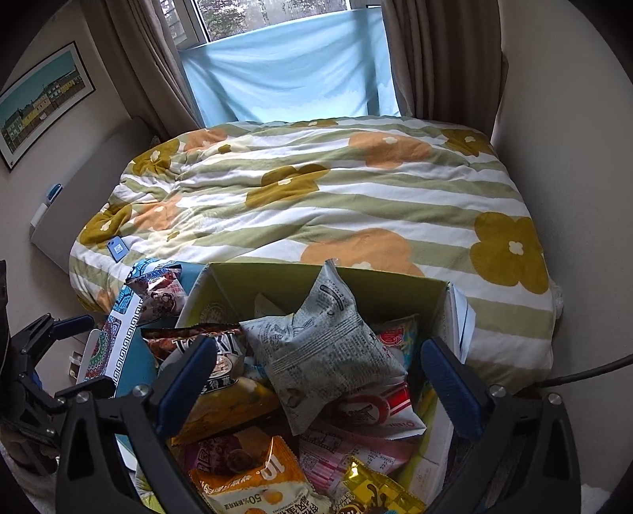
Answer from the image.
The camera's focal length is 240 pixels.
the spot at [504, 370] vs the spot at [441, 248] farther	The spot at [441, 248]
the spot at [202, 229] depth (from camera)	29.4 in
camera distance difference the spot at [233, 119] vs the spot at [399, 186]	24.3 in
